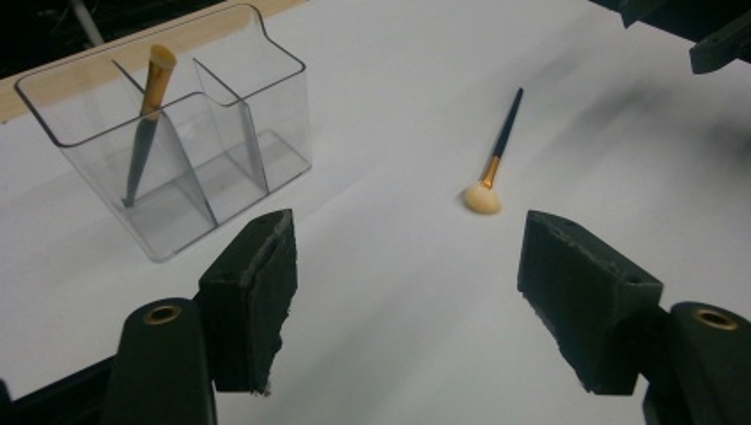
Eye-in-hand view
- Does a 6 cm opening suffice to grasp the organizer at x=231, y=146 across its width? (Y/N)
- N
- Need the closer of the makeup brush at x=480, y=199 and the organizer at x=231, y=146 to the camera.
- The organizer
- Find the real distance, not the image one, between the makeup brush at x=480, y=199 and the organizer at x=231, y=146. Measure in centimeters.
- 17.1 cm
